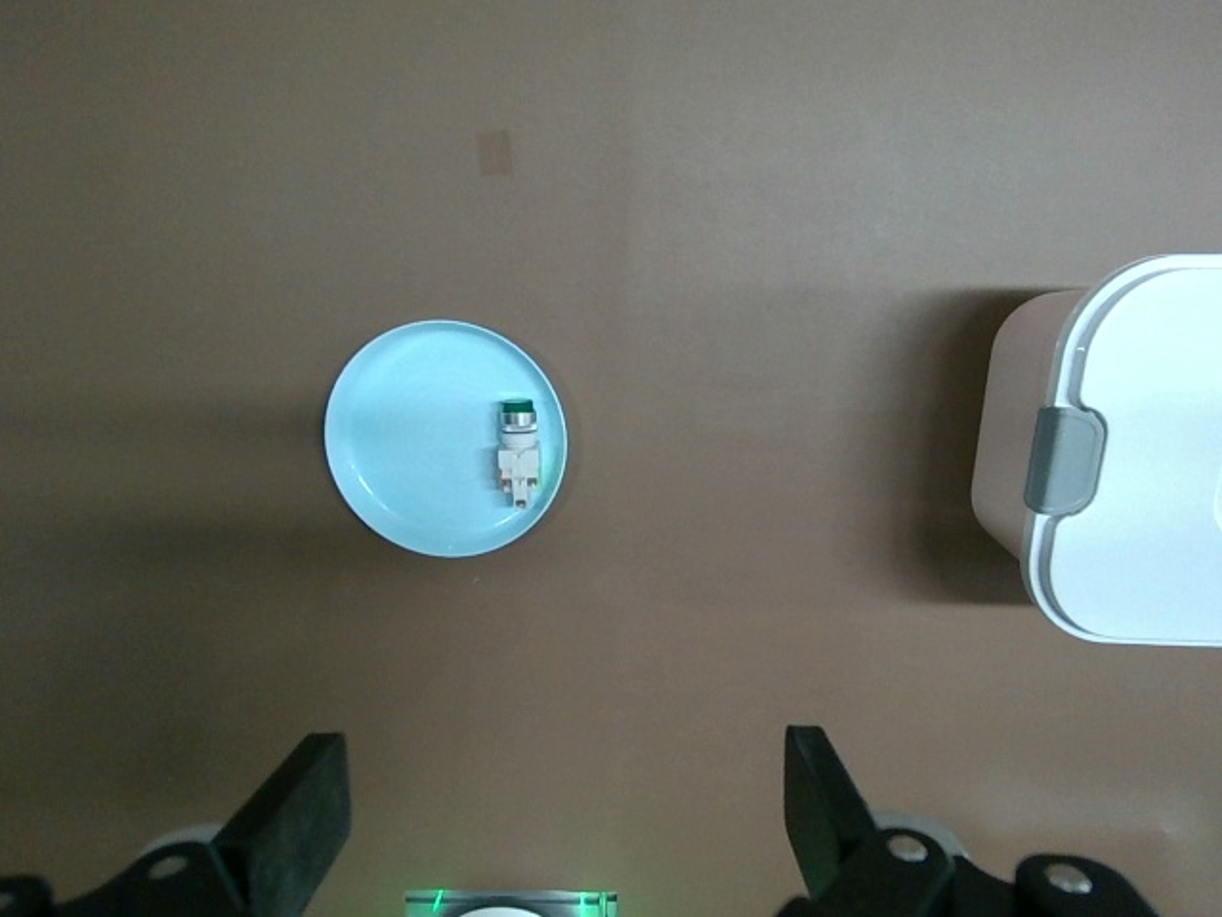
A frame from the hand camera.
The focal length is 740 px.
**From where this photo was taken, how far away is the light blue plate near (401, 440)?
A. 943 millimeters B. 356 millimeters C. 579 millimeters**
C.

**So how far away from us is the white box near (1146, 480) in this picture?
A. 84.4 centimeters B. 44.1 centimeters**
B.

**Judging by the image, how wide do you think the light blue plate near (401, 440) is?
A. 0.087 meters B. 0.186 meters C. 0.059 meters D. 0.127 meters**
B.

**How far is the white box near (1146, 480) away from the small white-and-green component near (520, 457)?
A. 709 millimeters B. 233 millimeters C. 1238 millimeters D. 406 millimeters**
D.

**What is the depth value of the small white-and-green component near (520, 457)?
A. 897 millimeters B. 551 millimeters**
B.

